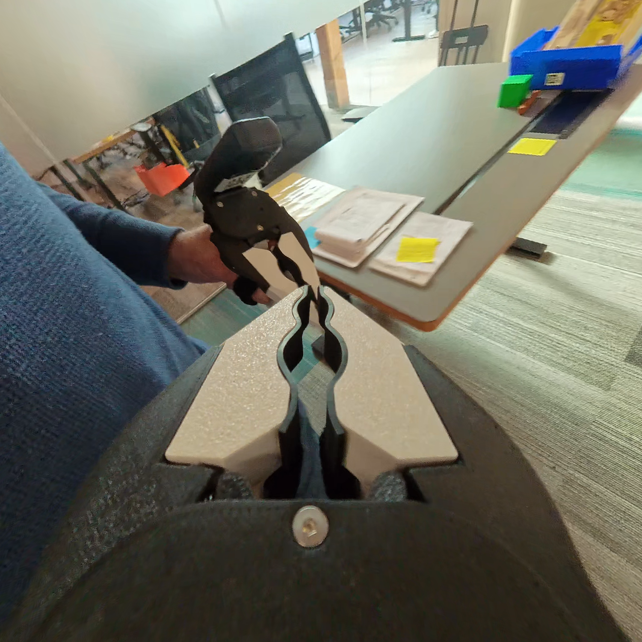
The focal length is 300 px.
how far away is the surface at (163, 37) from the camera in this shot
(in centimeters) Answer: 120.9 centimeters.
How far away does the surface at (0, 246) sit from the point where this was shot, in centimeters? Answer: 14.5 centimeters.
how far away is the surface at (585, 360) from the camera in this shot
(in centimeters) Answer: 113.6 centimeters.
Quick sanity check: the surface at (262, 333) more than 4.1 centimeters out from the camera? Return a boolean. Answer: True
